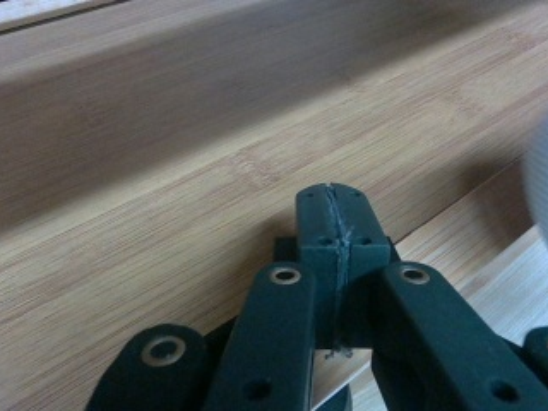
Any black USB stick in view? No
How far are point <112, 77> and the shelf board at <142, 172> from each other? Approx. 59 mm
